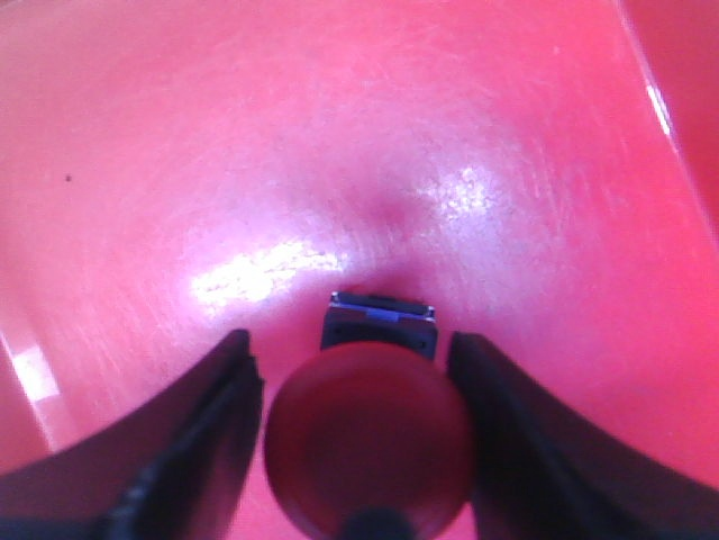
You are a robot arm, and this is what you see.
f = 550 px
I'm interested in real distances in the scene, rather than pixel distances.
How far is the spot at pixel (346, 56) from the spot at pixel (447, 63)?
approximately 3.1 cm
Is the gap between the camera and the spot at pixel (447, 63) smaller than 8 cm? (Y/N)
N
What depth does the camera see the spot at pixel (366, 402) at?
approximately 9.7 cm
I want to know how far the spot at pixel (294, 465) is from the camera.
approximately 9.8 cm
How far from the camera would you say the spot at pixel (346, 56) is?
approximately 16.8 cm
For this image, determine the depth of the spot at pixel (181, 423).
approximately 8.1 cm
